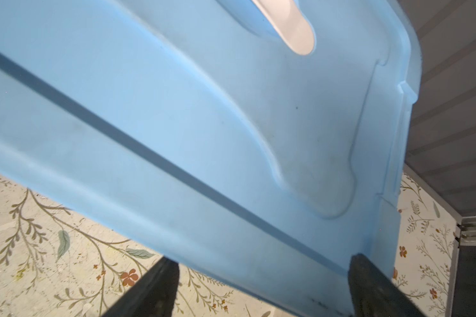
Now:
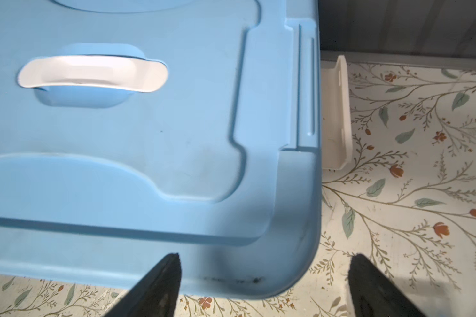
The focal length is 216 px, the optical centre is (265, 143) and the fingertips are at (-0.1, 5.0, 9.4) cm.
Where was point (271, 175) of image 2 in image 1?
[369, 217]
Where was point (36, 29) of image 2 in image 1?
out of view
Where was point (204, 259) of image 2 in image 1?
[313, 277]
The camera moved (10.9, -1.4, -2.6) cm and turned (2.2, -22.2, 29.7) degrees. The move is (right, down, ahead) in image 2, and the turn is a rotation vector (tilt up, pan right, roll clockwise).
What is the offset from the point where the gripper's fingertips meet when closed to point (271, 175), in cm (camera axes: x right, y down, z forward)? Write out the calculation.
In image 1: (369, 217)
Lens distortion: small
Without the rotation = (369, 217) rotated by (-2.2, 22.2, -29.7) degrees = (543, 143)
Shift in x = 543 − 271 = 272 px
Pixels from centre = 543 − 265 = 278 px
Depth = (focal length × move right − pixels from centre × move ahead) / shift = (216 × 10.9 − 278 × (-2.6)) / 272 = (2354.4 − (-722.8)) / 272 = 3077.2 / 272 = 11.3 cm
Right of the camera = (x − centre x) × depth / focal length = (271 − 265) × 11.3 / 216 = 0.3 cm
Down from the camera = (y − centre y) × depth / focal length = (175 − 143) × 11.3 / 216 = 1.7 cm
Offset = (right, down, depth) − fingertips = (0.3, 1.7, 11.3) − (-0.1, 5.0, 9.4) = (0.4, -3.3, 1.9) cm
If I closed now, would that point be between the fingertips? no
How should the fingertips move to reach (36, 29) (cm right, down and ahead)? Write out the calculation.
In image 1: out of view, so can't triangulate
Depth by eye ≈ 18.0 cm
Right of the camera ≈ -19.2 cm
Down from the camera ≈ -8.9 cm
Offset = (right, down, depth) − fingertips = (-19.2, -8.9, 18.0) − (-0.1, 5.0, 9.4) = (-19.1, -13.9, 8.6) cm
If I closed now, would that point be between the fingertips? no
